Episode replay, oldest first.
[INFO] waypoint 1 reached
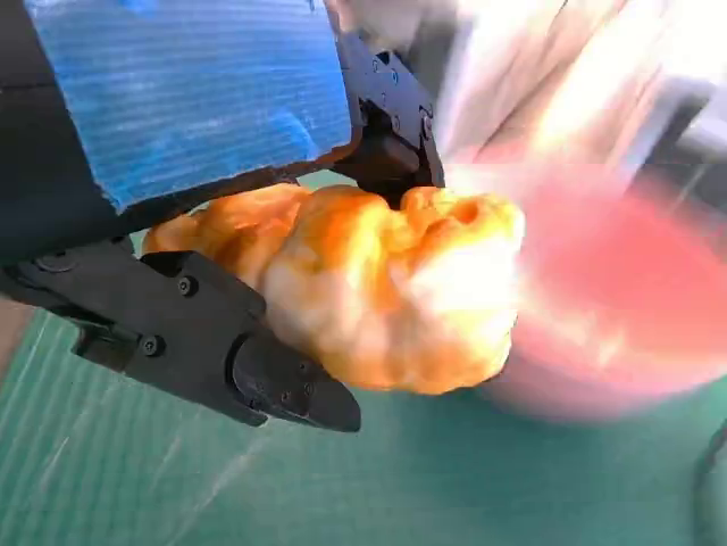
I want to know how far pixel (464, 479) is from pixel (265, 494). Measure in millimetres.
111 millimeters

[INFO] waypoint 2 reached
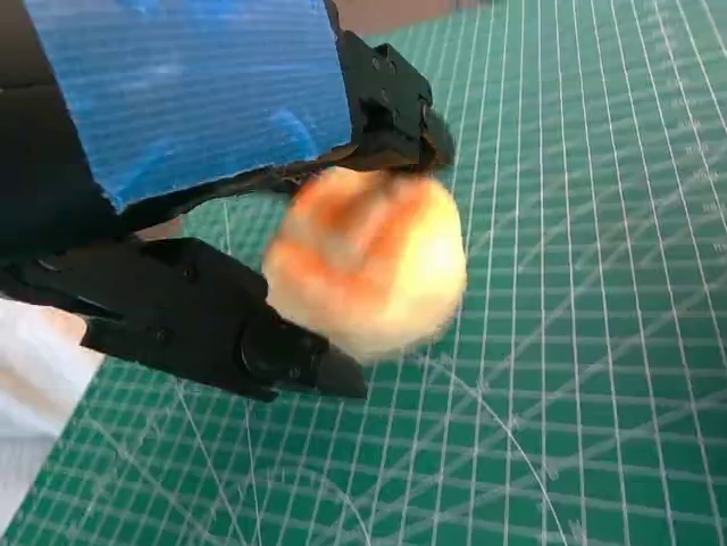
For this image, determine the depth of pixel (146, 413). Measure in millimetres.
171 millimeters

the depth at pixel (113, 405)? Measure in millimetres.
180 millimeters

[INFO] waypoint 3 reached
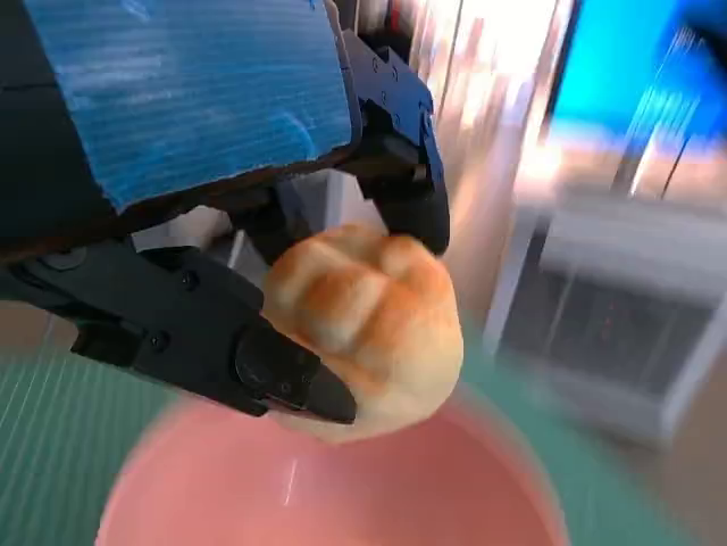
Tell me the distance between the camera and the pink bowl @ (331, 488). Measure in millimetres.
260 millimeters

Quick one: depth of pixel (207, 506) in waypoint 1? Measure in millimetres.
220 millimeters

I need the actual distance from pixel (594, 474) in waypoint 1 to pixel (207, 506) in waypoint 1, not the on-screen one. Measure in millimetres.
223 millimeters

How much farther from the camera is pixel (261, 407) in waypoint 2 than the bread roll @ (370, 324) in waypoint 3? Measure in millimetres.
22 millimeters

